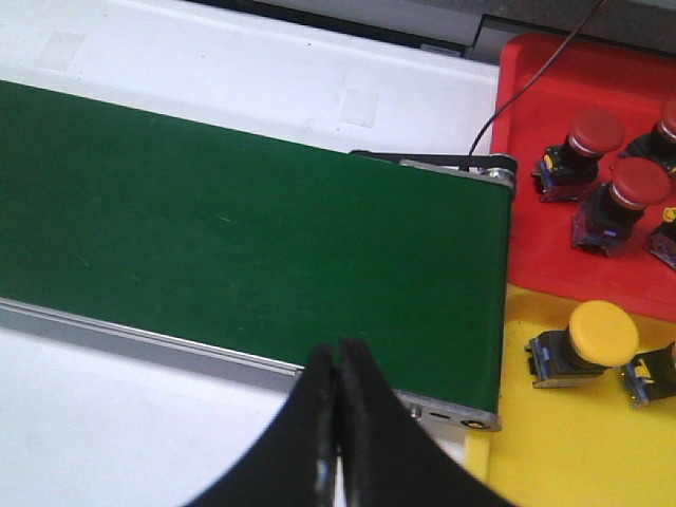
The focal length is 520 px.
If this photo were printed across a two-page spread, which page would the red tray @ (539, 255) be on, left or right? Right
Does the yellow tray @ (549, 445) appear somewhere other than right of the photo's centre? No
